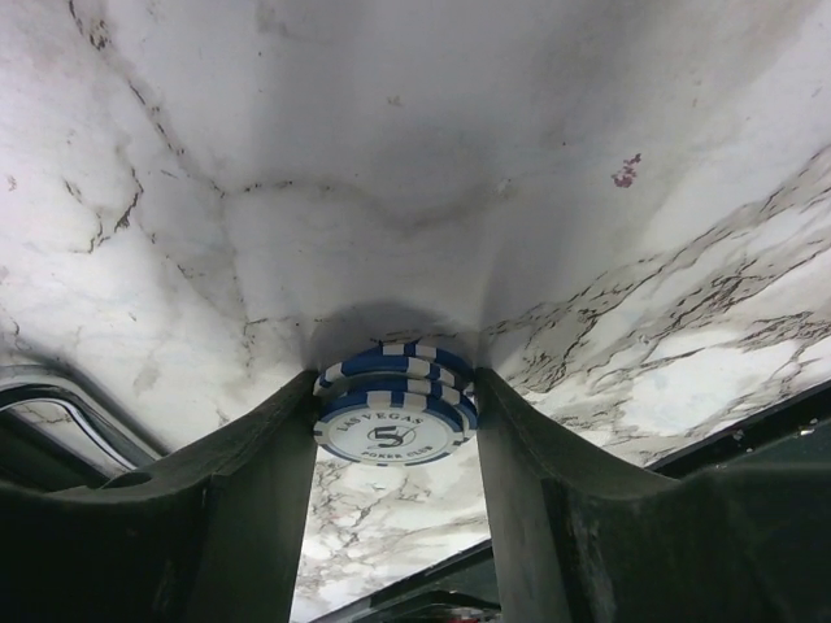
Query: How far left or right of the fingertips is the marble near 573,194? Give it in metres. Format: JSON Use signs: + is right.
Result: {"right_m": 0.036}
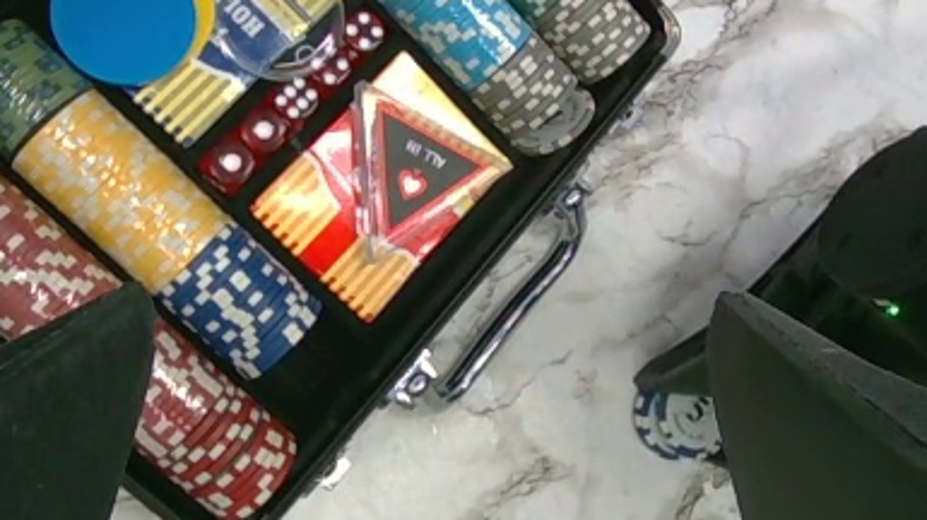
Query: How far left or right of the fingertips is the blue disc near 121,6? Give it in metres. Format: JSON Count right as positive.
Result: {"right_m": -0.118}
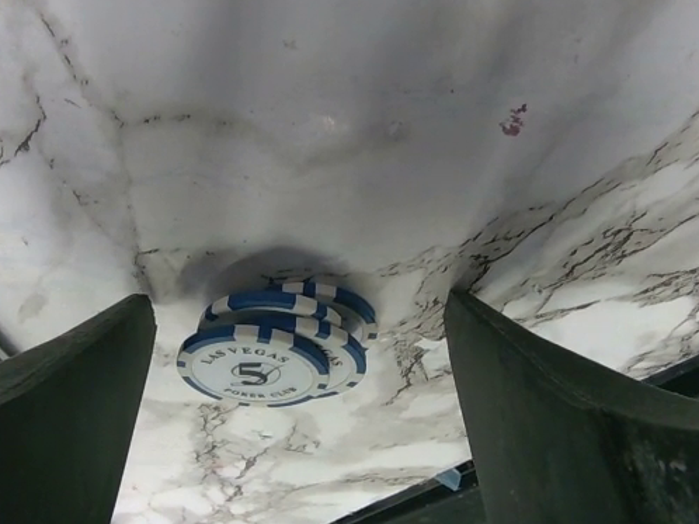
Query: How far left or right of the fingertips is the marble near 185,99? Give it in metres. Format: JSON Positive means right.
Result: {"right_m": -0.020}
